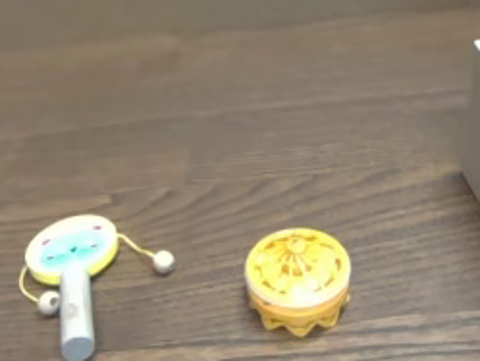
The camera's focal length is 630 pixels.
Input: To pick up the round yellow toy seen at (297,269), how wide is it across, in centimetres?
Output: Just about 4.8 centimetres.
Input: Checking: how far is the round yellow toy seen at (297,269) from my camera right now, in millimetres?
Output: Roughly 304 millimetres from the viewpoint.
